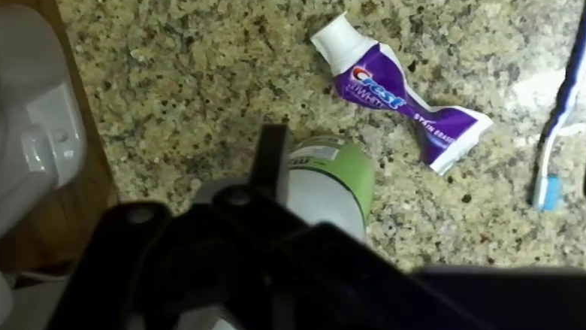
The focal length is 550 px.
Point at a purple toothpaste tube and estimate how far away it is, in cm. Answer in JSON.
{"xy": [393, 89], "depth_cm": 35.5}
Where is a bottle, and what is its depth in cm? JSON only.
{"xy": [351, 167], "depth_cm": 32.7}
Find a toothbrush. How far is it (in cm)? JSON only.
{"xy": [577, 67], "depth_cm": 35.9}
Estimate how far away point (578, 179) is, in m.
0.374
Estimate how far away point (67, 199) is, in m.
1.370
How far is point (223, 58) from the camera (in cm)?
40.0
